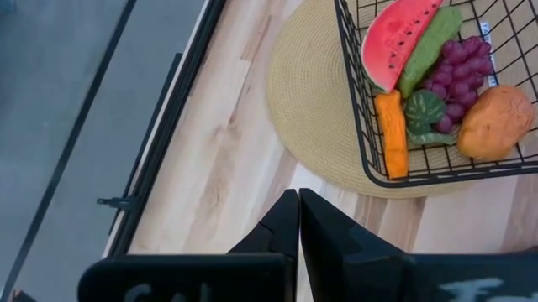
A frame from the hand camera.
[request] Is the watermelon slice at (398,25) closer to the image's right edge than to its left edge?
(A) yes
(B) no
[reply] A
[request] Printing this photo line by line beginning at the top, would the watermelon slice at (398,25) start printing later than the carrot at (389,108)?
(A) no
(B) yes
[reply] A
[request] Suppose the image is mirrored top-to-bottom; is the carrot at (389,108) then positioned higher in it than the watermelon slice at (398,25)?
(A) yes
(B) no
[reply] A
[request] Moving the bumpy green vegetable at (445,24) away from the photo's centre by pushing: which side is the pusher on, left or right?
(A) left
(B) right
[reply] A
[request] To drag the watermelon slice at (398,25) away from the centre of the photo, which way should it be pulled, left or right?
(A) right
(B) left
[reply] A
